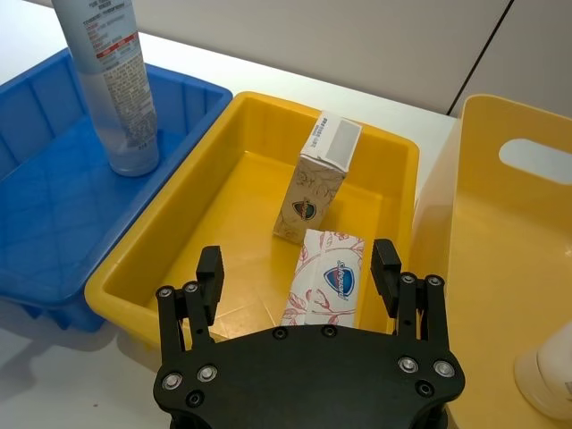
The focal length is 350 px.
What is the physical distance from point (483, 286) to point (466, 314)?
38 mm

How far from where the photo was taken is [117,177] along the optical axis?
1.118 ft

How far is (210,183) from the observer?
32.0 centimetres

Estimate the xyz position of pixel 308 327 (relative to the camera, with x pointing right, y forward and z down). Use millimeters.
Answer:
(7, 122, 40)

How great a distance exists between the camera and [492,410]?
25.2 cm

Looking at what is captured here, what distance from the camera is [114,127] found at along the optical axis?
280mm

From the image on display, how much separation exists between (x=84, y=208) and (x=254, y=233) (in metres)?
0.15

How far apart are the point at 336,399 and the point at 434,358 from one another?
3.6cm

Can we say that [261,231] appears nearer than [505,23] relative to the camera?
Yes

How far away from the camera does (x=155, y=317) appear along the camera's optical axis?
0.19m

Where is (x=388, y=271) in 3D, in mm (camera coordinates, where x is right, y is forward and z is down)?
(46, 162, 27)

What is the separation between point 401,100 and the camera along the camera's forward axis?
0.51 meters

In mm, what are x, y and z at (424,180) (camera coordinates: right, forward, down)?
(158, 408, -38)

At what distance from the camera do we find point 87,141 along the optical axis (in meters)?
0.36

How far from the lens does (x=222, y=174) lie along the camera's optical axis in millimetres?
344

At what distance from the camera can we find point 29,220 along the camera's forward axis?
299 millimetres

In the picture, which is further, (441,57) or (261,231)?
(441,57)

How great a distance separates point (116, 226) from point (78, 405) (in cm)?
11.7

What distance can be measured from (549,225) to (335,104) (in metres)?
0.29

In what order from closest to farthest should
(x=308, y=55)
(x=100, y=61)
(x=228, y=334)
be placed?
(x=100, y=61) → (x=228, y=334) → (x=308, y=55)

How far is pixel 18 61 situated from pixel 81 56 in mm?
314

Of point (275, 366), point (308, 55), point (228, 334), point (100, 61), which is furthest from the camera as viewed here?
point (308, 55)

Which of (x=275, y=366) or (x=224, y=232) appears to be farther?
(x=224, y=232)
